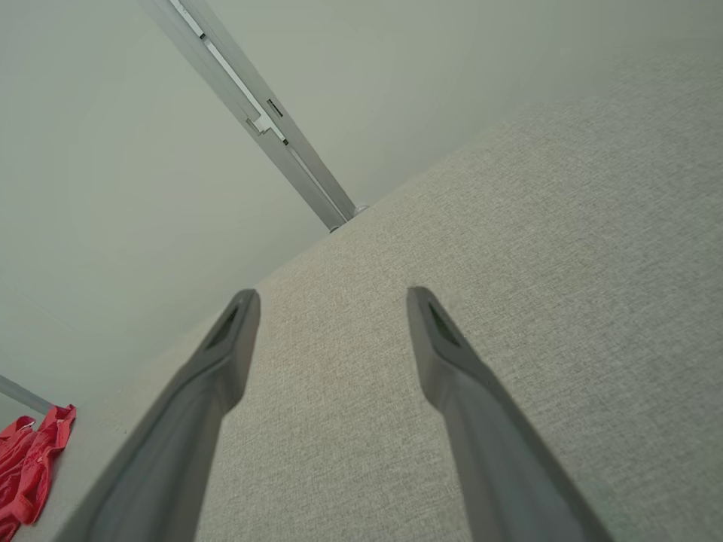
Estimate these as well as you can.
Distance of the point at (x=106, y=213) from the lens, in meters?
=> 0.682 meters
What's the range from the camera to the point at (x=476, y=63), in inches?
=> 25.4 inches
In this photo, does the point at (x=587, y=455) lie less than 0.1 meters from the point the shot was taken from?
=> no
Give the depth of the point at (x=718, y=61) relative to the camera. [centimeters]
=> 30.1 centimeters
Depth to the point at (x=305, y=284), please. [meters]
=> 0.390 meters
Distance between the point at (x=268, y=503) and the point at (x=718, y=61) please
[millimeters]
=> 464 millimeters
